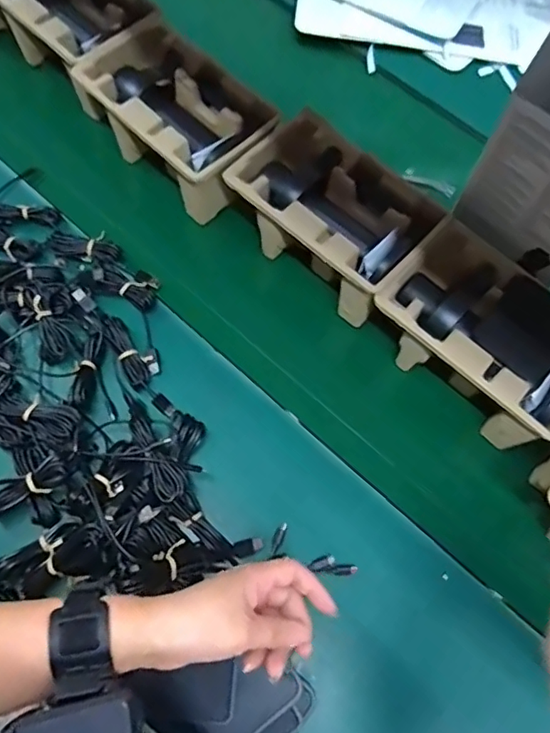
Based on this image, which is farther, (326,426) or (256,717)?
(326,426)

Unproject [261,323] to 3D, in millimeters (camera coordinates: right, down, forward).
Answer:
(-21, -64, 813)

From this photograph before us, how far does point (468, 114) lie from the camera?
86.4cm

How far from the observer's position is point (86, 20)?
0.754m

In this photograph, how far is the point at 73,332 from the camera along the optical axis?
628 millimetres

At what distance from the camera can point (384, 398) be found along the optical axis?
764mm

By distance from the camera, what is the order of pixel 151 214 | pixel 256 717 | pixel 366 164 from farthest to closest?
pixel 151 214 > pixel 366 164 > pixel 256 717

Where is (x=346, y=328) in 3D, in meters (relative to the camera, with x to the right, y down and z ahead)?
(0.099, -0.052, 0.757)

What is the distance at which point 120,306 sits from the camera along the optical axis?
0.646 metres

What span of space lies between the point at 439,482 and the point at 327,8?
730 mm

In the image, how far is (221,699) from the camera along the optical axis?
497 millimetres

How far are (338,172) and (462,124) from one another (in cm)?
37.3

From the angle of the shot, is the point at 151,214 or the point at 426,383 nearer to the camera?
the point at 426,383

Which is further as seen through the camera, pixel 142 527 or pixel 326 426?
pixel 326 426

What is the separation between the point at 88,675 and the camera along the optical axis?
1.083 ft

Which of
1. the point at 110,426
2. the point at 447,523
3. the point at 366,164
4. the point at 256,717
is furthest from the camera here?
the point at 447,523

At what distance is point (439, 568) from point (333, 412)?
300mm

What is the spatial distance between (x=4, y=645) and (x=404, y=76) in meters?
0.882

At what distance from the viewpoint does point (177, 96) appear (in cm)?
68.2

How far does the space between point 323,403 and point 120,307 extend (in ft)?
1.124

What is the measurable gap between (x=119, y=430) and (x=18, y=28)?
0.596 m

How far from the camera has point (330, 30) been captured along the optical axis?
837 mm

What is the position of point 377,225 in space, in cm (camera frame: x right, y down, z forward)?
(11.4, -15.7, 61.4)
